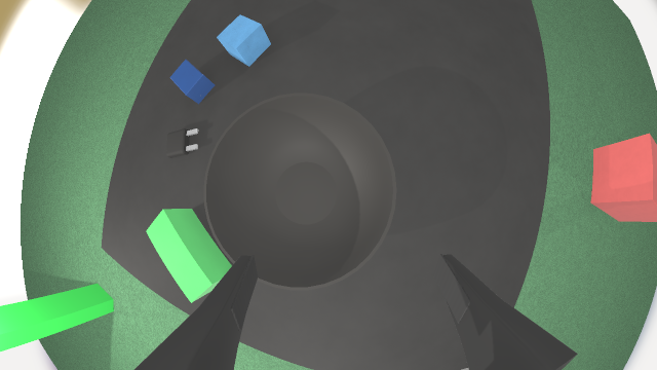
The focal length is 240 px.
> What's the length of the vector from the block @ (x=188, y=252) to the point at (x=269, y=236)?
9.3 centimeters
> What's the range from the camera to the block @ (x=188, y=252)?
21.7 centimeters
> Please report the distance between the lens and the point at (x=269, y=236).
25.1 centimeters
